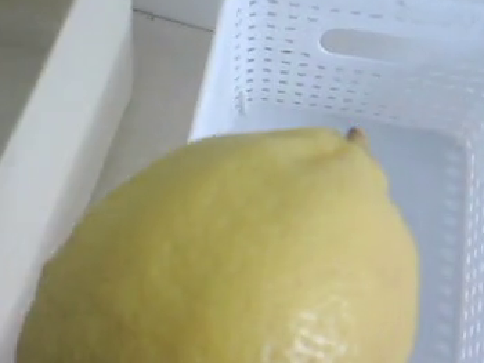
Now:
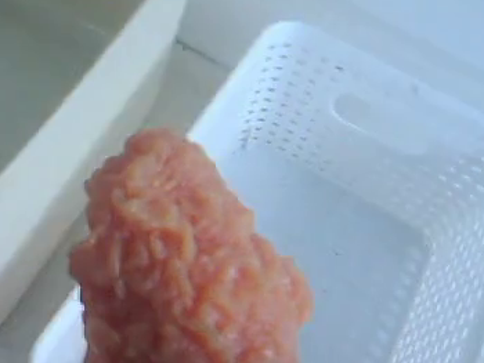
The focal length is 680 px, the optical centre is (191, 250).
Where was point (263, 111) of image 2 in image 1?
[249, 72]
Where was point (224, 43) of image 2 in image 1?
[195, 3]
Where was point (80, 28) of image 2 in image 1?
[46, 24]
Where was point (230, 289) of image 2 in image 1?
moved
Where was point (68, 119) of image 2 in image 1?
[28, 157]
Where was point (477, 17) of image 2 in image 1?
out of view
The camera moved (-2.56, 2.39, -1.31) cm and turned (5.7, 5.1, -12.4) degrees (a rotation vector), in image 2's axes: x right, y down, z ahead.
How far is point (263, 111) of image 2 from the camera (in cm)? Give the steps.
In image 1: (249, 72)
Lens distortion: small
Without the rotation = (249, 72) rotated by (-5.7, -5.1, 12.4) degrees = (217, 153)
Shift in x = 217 - 263 = -46 px
Pixels from centre = 217 - 191 = 26 px
Depth = (focal length × move right - pixels from centre × move ahead) / shift = (680 × (-2.56) - 26 × (-1.31)) / (-46) = (-1740.8 - (-34.06)) / (-46) = -1706.74 / (-46) = 37.1 cm
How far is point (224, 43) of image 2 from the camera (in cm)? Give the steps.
In image 1: (195, 3)
Lens distortion: small
Without the rotation = (195, 3) rotated by (-5.7, -5.1, 12.4) degrees = (180, 77)
Shift in x = 180 - 224 = -44 px
Pixels from centre = 180 - 191 = -11 px
Depth = (focal length × move right - pixels from centre × move ahead) / shift = (680 × (-2.56) - (-11) × (-1.31)) / (-44) = (-1740.8 - 14.41) / (-44) = -1755.21 / (-44) = 39.9 cm
